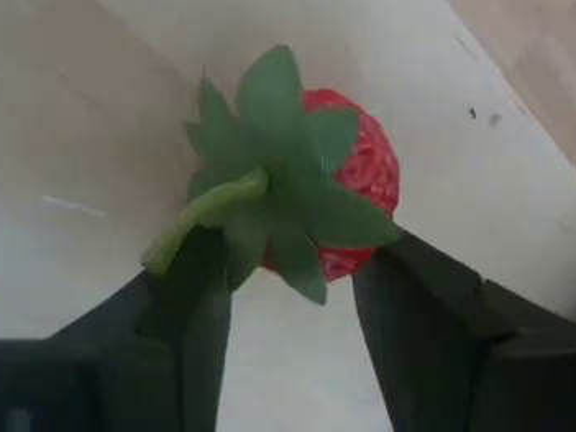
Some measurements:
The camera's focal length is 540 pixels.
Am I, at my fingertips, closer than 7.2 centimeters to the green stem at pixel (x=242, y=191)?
Yes.
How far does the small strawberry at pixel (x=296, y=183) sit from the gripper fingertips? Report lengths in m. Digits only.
0.030
